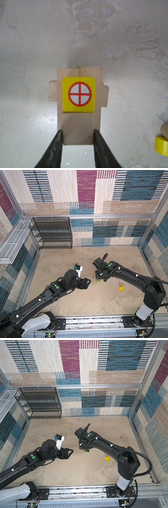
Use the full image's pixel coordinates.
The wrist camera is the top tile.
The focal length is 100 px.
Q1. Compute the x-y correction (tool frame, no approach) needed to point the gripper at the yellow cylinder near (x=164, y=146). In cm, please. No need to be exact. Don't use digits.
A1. Right eighteen centimetres; down eleven centimetres.

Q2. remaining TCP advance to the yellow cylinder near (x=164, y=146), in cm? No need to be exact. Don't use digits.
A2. Six centimetres.

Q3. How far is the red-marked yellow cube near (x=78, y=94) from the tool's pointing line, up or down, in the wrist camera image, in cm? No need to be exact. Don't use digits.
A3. Up four centimetres.

